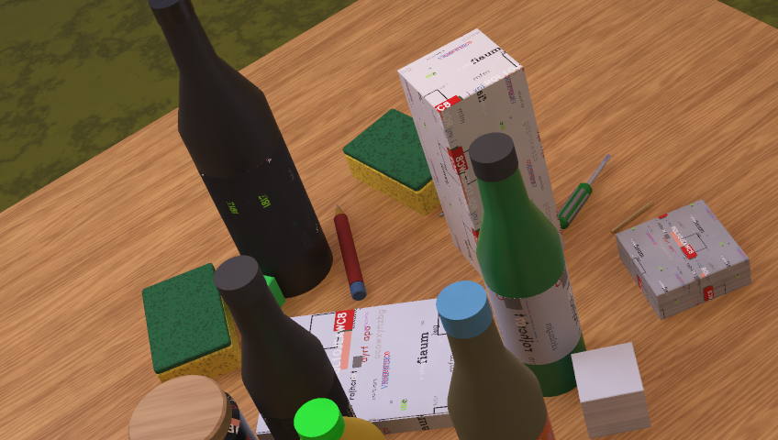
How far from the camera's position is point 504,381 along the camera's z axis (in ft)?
2.320

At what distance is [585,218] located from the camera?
1.026 metres

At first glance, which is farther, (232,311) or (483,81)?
(483,81)

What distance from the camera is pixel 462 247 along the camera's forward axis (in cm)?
101.7

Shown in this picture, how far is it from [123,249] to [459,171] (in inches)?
16.35

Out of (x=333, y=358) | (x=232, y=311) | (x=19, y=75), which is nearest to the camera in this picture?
(x=232, y=311)

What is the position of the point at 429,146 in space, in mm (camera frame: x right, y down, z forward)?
(33, -59, 942)

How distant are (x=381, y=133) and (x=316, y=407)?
1.402 ft

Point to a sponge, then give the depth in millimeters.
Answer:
(394, 162), 1088 millimeters

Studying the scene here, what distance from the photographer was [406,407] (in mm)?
906

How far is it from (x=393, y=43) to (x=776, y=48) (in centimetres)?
40.6

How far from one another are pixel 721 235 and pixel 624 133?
191mm

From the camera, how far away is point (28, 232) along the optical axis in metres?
1.225

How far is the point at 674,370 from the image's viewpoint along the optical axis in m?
0.887

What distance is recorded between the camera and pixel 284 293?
105.0cm

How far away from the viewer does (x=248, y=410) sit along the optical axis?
971 millimetres

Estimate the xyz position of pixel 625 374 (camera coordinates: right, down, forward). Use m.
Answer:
(0.169, 0.111, 0.841)

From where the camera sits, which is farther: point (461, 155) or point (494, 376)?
point (461, 155)
